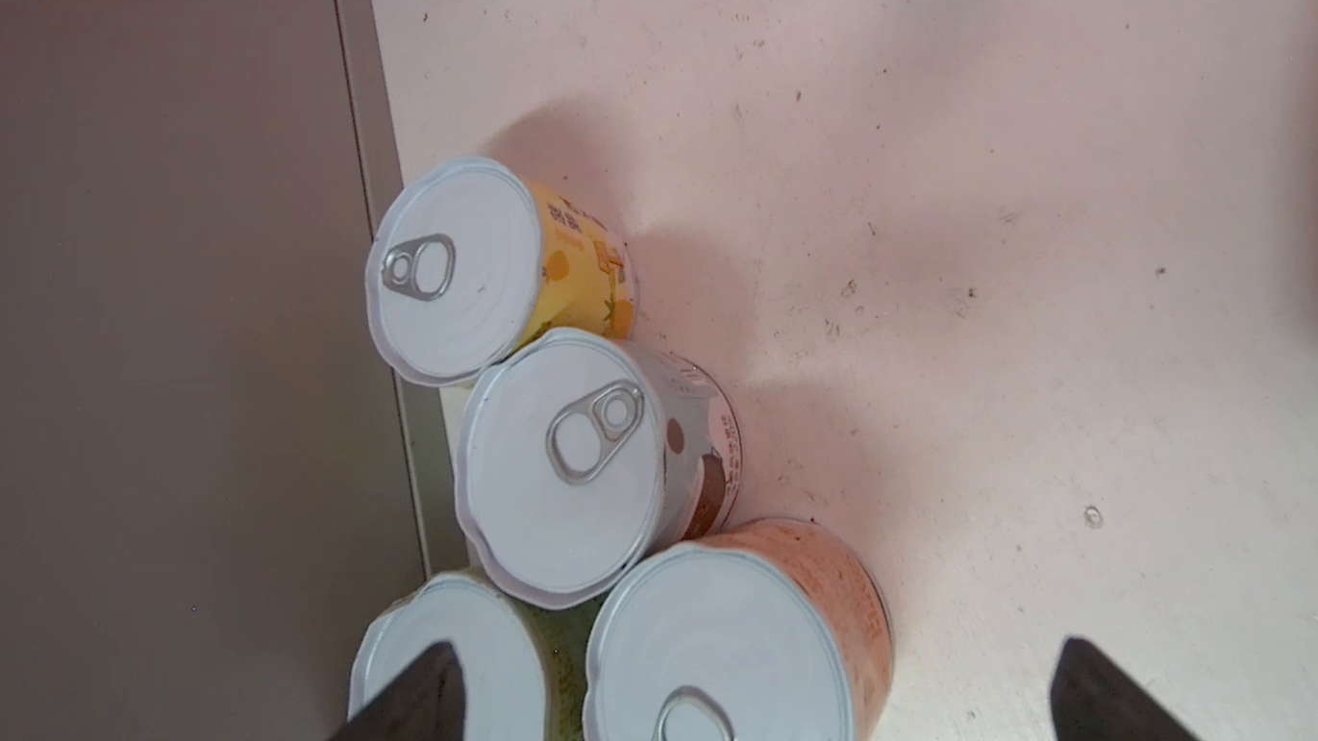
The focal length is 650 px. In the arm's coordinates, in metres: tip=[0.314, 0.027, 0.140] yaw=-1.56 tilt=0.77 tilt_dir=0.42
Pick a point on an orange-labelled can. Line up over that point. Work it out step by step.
Orange-labelled can: pixel (730, 731)
Spot straight below the gripper: (882, 557)
Gap right in the picture ≈ -0.030 m
Gap up in the picture ≈ -0.033 m
Picture right, in the arm's axes = (cos(yaw), sin(yaw)) = (cos(-1.56), sin(-1.56)) = (0.011, -1.000)
Picture up, in the arm's axes = (-sin(yaw), cos(yaw)) = (1.000, 0.011)
Move = gap right * picture right + gap up * picture up = -0.030 * (0.011, -1.000) + (-0.033) * (1.000, 0.011) = (-0.033, 0.030) m
Goal = tip + move = (0.314, 0.027) + (-0.033, 0.030) = (0.281, 0.057) m
Length of the move = sqrt((-0.033)^2 + 0.030^2) = 0.045 m
Lined up already (within 0.02 m)? 0.045 >= 0.02, so no
